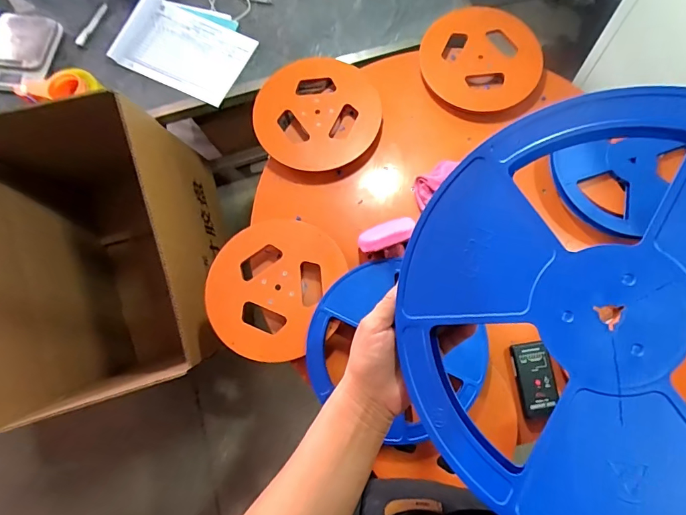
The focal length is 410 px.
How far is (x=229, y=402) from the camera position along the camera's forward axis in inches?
50.96

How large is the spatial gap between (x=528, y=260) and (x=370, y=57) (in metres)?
0.824

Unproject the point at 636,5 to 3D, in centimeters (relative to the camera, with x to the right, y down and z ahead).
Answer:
(67.6, -58.1, 86.9)

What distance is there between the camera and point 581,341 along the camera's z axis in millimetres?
278

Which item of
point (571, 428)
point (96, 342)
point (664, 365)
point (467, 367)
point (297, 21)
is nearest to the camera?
point (664, 365)

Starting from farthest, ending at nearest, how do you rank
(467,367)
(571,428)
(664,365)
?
(467,367) → (571,428) → (664,365)

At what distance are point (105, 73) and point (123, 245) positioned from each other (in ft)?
1.648

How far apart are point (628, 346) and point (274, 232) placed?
2.263 feet

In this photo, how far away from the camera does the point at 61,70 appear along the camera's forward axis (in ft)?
3.490

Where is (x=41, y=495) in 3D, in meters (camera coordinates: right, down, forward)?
(-0.851, 0.681, 1.303)

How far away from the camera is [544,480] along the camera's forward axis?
27.9cm

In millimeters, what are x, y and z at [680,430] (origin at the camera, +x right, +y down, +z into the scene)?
(218, 112, 240)

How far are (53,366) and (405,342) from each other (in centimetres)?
118.8

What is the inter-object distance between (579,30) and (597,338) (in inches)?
58.96

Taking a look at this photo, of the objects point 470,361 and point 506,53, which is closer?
point 470,361

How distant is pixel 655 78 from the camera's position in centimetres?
85.3

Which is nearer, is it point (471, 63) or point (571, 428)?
point (571, 428)

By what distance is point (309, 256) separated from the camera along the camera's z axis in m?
0.831

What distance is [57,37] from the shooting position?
3.483ft

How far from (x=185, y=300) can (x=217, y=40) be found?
25.34 inches

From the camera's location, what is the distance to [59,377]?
123.1cm

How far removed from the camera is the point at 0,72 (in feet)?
3.547

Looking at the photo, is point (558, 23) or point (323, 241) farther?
point (558, 23)
